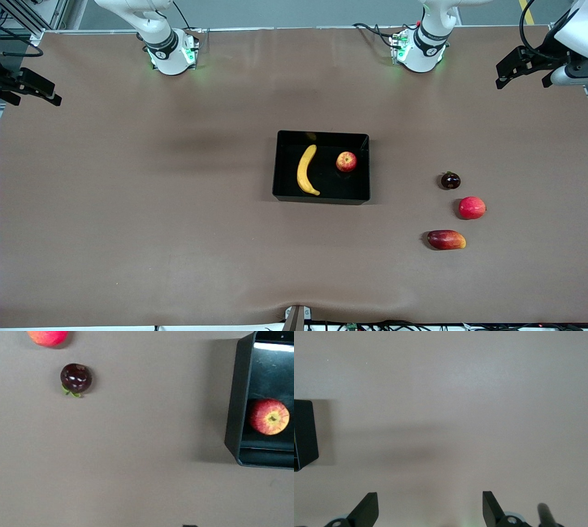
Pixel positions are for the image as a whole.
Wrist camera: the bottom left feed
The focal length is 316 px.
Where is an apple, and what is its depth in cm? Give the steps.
Position in the image: (270, 416)
Edge pixels: (263, 433), (274, 399)
Size in pixels = √((274 − 263)² + (433 − 399)²) = 36 px
Actual size ≈ 6.6 cm
Distance from the camera = focal length × actual size / size in pixels = 316 × 6.6 / 36 = 57.9 cm
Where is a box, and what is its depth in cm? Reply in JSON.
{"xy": [237, 403], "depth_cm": 58.8}
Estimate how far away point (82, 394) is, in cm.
65.7
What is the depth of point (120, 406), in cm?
65.7
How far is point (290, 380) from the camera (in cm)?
63.2
